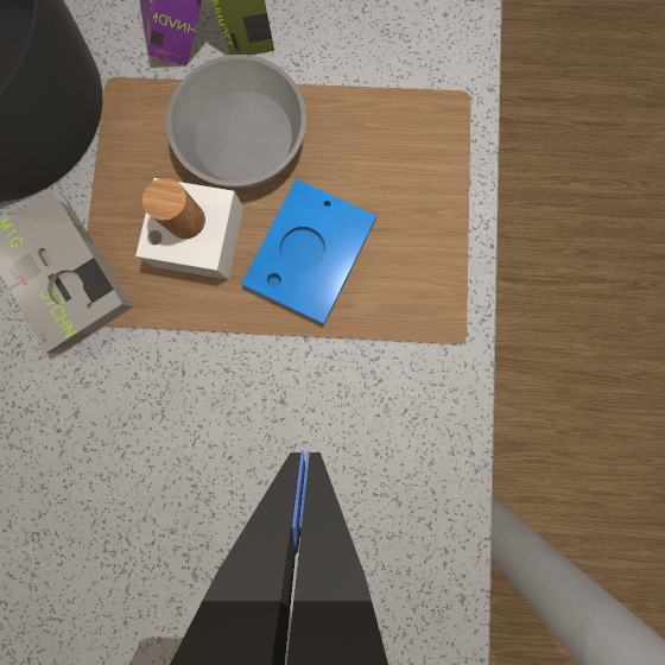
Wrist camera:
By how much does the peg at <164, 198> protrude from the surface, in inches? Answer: 1.7
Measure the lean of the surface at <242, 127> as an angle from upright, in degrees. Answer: 90
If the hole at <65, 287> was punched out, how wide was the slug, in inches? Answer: 1.4
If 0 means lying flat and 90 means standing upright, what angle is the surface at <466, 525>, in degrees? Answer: 0
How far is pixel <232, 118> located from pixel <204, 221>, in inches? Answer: 5.0
